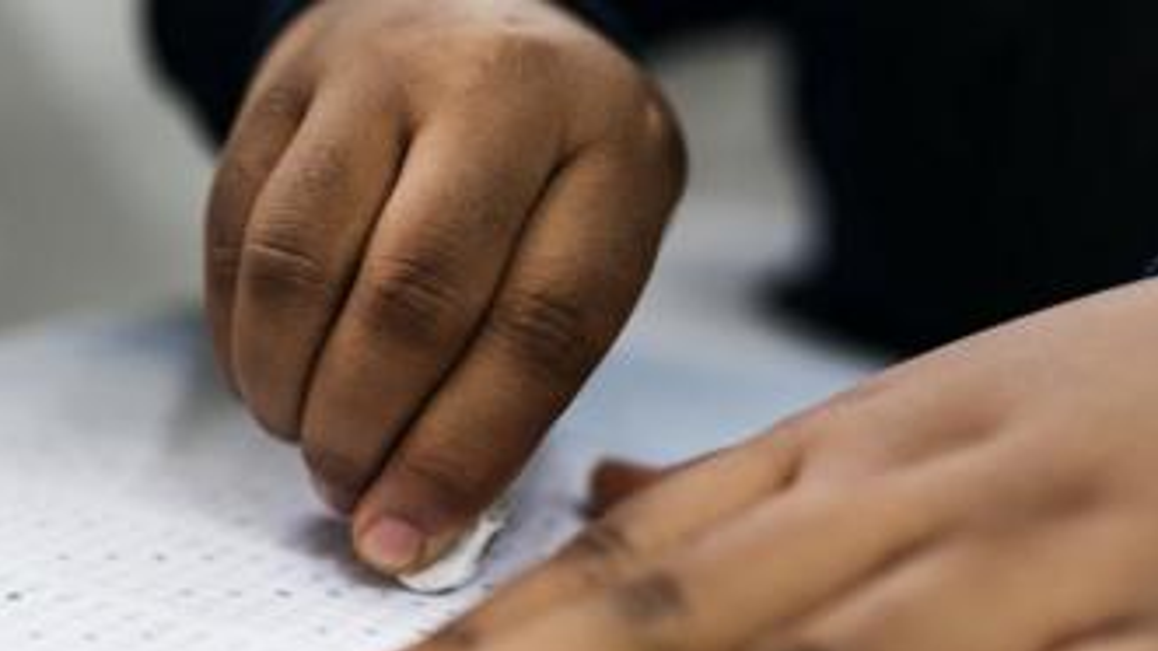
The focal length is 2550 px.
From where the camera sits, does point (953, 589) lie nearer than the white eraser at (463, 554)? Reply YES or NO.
YES
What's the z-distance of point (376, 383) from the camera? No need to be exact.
about 37 cm
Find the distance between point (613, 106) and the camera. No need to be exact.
about 40 cm
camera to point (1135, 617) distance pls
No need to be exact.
about 31 cm
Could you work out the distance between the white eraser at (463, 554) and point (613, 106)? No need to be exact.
about 8 cm
